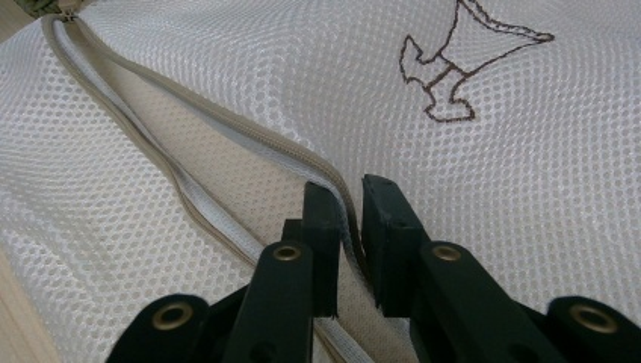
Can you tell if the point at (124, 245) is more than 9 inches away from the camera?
no
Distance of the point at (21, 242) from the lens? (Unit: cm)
around 12.9 centimeters
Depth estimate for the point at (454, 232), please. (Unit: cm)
around 11.4 centimeters
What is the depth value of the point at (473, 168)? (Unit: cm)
around 12.8 centimeters
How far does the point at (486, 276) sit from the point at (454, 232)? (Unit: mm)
around 53 millimeters
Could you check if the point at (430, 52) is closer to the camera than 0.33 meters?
yes
